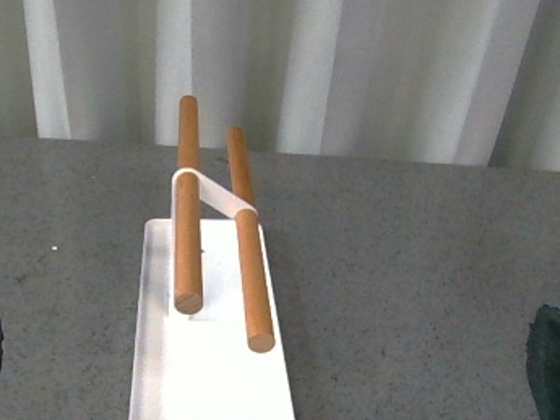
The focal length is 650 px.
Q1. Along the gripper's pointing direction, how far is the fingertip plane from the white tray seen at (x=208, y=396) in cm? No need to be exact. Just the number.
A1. 23

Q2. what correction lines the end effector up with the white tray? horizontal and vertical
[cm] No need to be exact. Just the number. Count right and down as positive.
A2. [0, 27]

